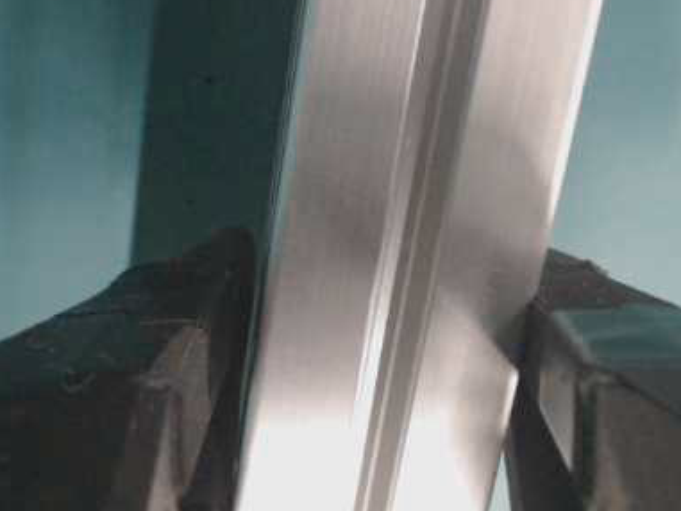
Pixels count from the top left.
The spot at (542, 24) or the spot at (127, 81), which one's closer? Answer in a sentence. When the spot at (127, 81) and the spot at (542, 24) are compared by distance to the camera, the closer is the spot at (542, 24).
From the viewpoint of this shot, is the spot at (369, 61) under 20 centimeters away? yes
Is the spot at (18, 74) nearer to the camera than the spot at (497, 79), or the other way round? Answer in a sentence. Of the two, the spot at (497, 79) and the spot at (18, 74), the one nearest the camera is the spot at (497, 79).
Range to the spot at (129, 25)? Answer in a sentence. The estimated depth of the spot at (129, 25) from the camera is 17.3 centimeters.
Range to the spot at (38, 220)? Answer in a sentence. Along the camera's viewing axis, the spot at (38, 220) is 18.3 centimeters out.
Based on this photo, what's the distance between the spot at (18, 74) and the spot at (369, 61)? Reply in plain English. Straight-line distance, the spot at (18, 74) to the spot at (369, 61): 8.2 centimeters.
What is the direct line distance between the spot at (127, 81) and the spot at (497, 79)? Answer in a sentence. As the crow flies, the spot at (127, 81) to the spot at (497, 79) is 7.9 centimeters.
